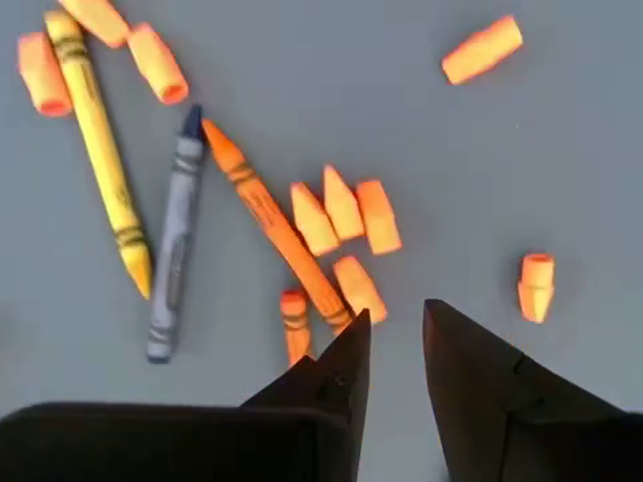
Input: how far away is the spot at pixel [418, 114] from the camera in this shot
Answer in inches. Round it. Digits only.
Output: 6
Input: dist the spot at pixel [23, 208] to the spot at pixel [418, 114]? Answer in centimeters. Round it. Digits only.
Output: 14
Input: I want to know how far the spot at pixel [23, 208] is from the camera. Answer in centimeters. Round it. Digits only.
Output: 15
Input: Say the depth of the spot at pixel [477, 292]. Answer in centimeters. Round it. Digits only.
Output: 16
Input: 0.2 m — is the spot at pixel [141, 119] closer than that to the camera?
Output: yes
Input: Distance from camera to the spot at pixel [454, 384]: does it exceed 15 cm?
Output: no
